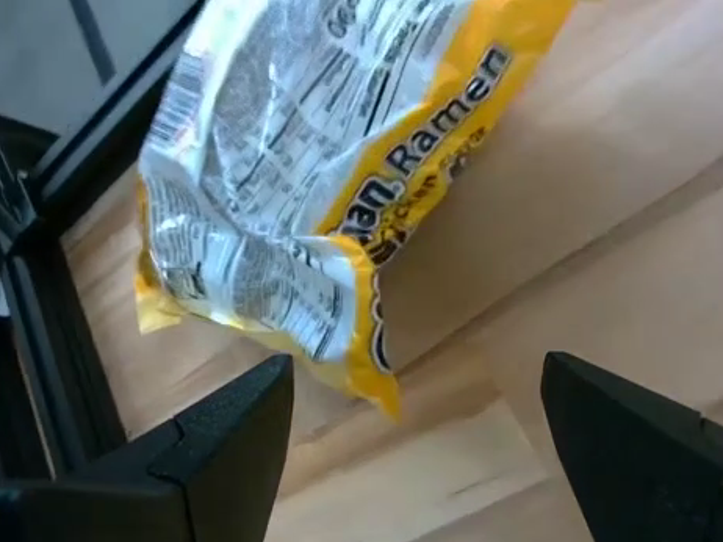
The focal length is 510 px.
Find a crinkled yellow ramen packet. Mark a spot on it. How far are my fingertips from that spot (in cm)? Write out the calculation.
Where the fingertips would meet: at (419, 374), depth ≈ 11.0 cm
Crinkled yellow ramen packet: at (321, 171), depth ≈ 11.3 cm
Forward = object depth − fingertip depth = 11.3 − 11.0 = 0.3 cm
Right of the fingertips ≈ -2.1 cm
Down from the fingertips ≈ -4.4 cm
Straight-line distance = √(forward² + right² + down²) = √(0.3² + (-2.1)² + (-4.4)²) = 4.9 cm
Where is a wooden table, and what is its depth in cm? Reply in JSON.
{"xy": [681, 234], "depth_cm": 12.4}
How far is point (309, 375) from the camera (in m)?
0.170
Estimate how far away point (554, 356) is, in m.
0.103
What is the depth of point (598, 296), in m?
0.132
